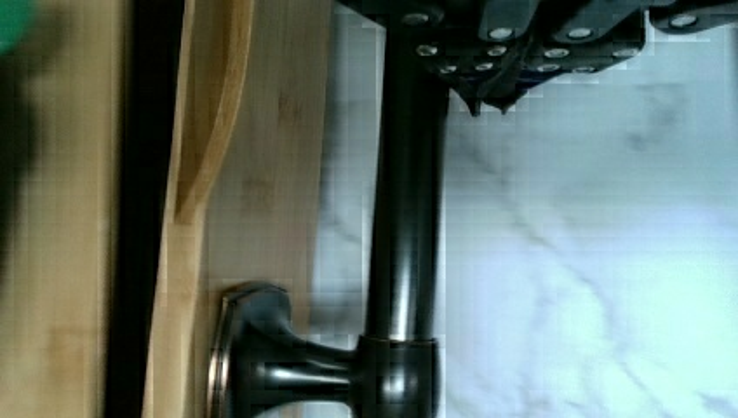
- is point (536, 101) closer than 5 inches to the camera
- no
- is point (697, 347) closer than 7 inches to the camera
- no
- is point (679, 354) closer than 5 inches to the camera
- no
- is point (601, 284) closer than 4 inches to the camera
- no
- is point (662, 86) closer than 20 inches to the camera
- yes
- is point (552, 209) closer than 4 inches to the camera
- no
